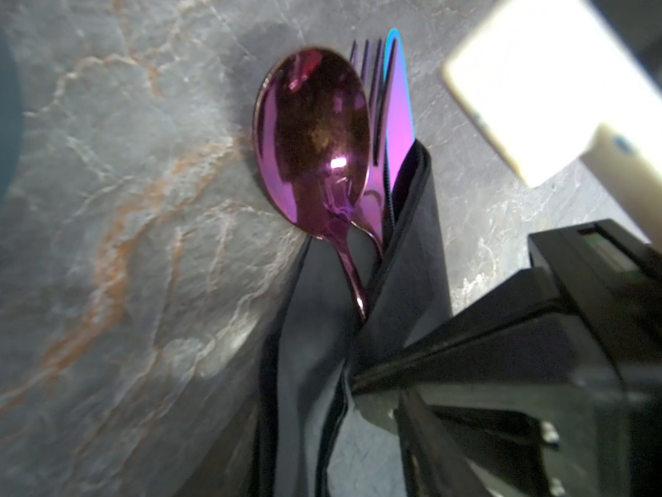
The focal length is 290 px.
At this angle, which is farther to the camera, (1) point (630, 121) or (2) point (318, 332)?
(2) point (318, 332)

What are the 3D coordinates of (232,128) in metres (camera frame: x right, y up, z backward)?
(-0.030, 0.034, -0.087)

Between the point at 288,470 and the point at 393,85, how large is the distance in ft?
0.471

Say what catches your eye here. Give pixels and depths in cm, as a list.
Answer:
- knife (397, 106): 12.0 cm
- spoon (311, 141): 9.5 cm
- fork (374, 190): 11.4 cm

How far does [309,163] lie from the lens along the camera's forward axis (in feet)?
0.315

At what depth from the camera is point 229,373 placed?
0.093 meters

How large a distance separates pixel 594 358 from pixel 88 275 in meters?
0.122

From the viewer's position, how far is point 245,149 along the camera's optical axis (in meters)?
0.090

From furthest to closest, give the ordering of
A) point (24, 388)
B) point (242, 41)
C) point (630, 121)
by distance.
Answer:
point (242, 41) → point (24, 388) → point (630, 121)

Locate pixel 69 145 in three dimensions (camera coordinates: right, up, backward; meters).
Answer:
(-0.062, 0.023, -0.066)

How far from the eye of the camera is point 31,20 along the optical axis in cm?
6.1

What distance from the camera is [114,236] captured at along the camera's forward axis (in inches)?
2.87

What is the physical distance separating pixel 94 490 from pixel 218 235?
0.070m

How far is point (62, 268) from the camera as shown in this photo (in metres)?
0.068

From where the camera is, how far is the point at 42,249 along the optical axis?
6.6 centimetres

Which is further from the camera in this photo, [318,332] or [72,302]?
[318,332]

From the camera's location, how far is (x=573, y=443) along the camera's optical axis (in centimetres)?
6.9

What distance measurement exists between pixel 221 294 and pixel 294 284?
0.025 metres
